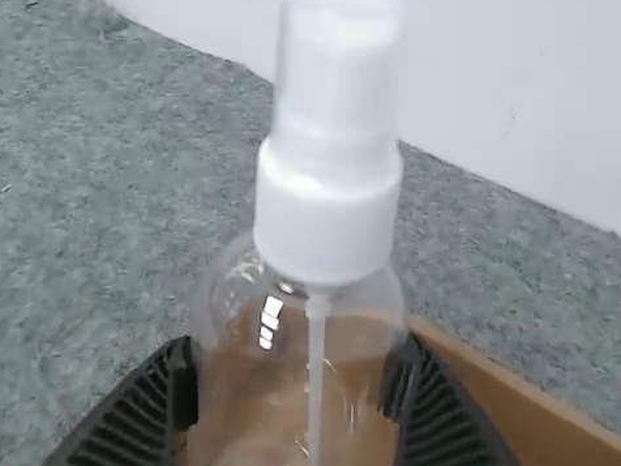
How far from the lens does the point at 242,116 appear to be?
344 mm

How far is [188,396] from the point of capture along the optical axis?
0.12 m

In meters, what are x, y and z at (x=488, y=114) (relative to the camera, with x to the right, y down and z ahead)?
(0.093, -0.062, 0.308)

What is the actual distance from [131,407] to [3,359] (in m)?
0.15

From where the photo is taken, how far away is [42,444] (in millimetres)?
208

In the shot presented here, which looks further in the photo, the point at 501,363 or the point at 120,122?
the point at 120,122

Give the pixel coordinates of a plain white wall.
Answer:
[565,51]

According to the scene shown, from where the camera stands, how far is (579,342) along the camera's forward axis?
25.8cm

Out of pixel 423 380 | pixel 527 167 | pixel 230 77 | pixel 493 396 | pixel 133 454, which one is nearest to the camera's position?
pixel 133 454

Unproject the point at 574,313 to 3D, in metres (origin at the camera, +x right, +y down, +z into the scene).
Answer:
(0.121, 0.037, 0.269)

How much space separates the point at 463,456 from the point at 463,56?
24.5 centimetres

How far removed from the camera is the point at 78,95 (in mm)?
341

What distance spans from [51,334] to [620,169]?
270mm

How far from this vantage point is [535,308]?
269 mm

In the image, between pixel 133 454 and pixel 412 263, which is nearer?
pixel 133 454

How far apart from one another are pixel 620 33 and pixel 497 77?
2.26 inches

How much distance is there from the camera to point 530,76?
0.28 metres

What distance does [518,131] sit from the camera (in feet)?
1.00
